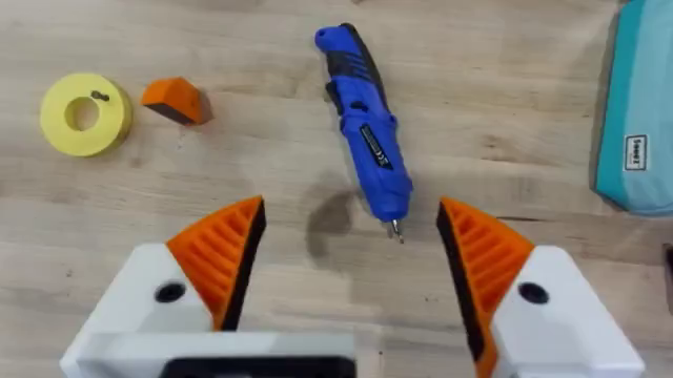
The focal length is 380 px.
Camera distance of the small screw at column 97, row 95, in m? ~0.388 m
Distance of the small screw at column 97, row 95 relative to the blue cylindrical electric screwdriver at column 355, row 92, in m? ~0.261 m
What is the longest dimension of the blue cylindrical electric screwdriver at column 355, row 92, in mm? ~198 mm
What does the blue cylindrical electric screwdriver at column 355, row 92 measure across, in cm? ~4.9 cm
